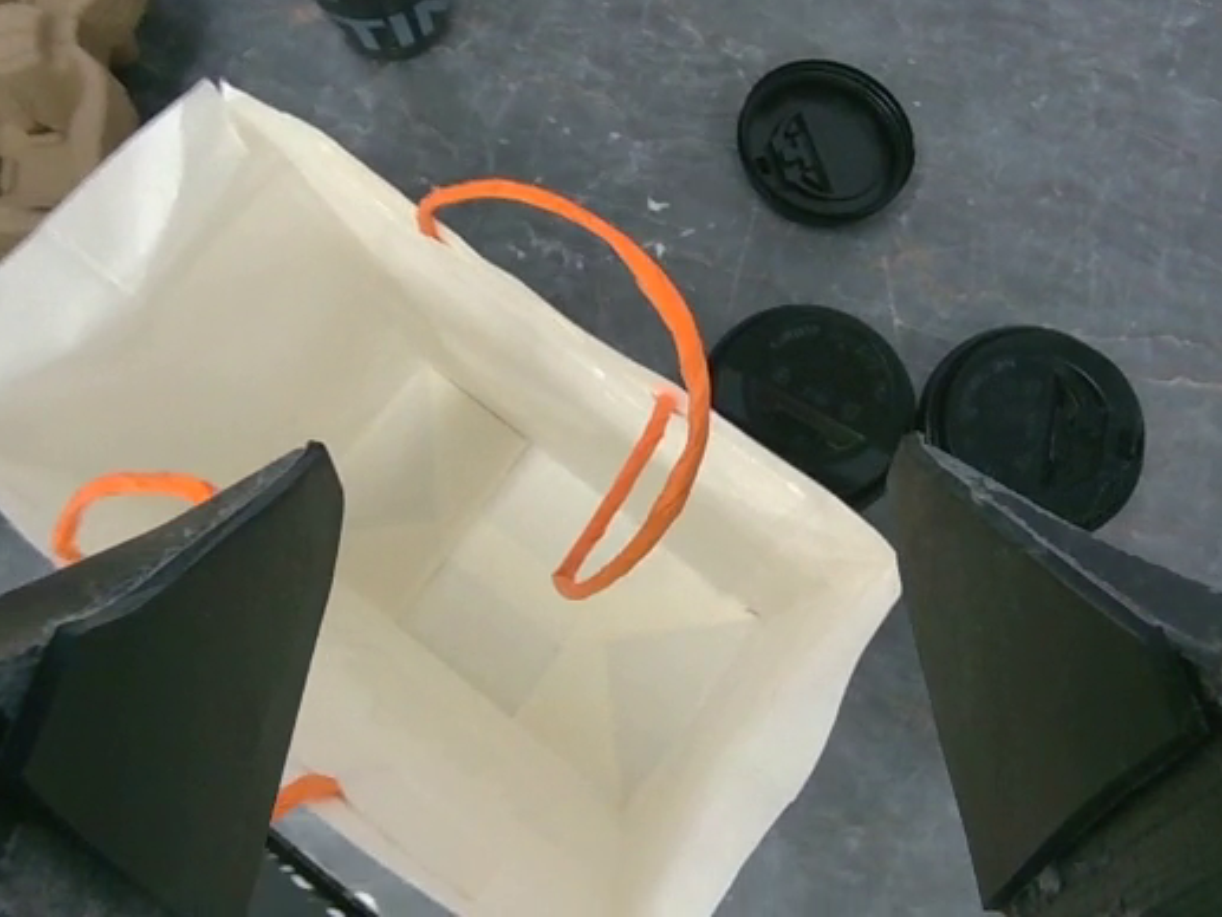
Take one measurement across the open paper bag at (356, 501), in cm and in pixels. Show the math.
Real size ≈ 22.6 cm
Edges: (10, 255), (785, 806)
Size in pixels = √((785 - 10)² + (806 - 255)²) = 951 px
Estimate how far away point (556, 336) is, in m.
0.26
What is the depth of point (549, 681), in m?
0.48
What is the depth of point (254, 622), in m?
0.11
